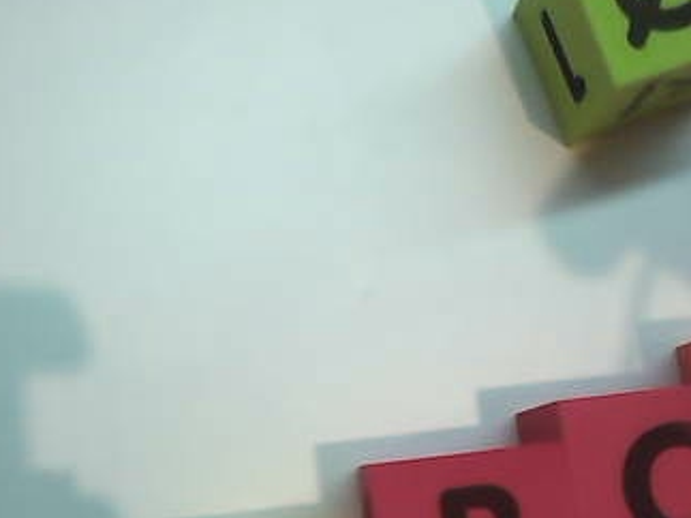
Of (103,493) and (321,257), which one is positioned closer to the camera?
(103,493)

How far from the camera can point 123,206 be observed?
31.5 centimetres

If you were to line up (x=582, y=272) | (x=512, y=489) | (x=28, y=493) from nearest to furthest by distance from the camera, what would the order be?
(x=512, y=489), (x=28, y=493), (x=582, y=272)

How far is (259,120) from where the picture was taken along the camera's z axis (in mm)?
324

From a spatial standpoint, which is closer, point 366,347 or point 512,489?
point 512,489

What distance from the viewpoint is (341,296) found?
1.020 ft

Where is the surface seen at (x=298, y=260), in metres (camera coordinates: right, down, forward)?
(-0.015, 0.000, 0.313)

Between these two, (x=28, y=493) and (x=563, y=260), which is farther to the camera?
(x=563, y=260)

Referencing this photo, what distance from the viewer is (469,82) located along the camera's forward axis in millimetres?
329

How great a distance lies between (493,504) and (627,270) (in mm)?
103

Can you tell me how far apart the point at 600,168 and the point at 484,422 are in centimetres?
9.1

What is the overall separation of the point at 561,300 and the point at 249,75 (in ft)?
0.41

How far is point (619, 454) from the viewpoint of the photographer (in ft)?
0.83

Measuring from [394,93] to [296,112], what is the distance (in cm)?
3.3

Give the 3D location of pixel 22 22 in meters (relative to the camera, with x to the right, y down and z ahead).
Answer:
(-0.109, -0.079, 0.330)

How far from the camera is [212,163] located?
0.32m

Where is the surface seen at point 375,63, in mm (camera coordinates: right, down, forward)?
(9, -64, 330)

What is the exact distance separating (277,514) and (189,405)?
1.73 inches

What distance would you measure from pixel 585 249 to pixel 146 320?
0.14 m

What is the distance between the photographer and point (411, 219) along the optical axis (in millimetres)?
318

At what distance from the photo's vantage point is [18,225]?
0.31 meters

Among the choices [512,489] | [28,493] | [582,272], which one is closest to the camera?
[512,489]

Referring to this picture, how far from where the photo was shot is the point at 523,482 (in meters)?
0.25
